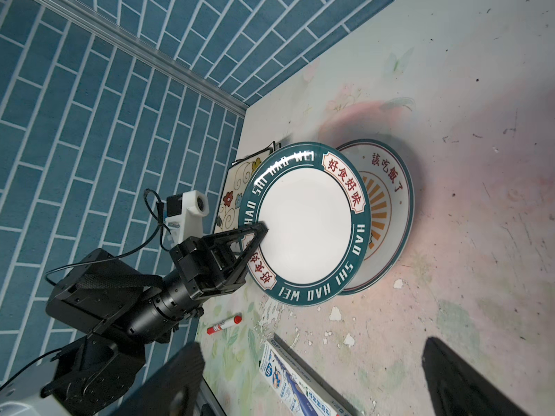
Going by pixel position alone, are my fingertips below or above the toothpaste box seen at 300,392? above
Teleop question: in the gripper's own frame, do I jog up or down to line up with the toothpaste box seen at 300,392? down
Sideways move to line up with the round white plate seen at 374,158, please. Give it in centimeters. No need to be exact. 10 right
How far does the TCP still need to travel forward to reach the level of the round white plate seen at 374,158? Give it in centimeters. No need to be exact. 27
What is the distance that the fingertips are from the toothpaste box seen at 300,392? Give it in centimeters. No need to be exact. 28
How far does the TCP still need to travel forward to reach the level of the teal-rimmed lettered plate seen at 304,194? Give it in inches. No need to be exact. 8
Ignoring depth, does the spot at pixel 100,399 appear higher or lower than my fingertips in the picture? lower
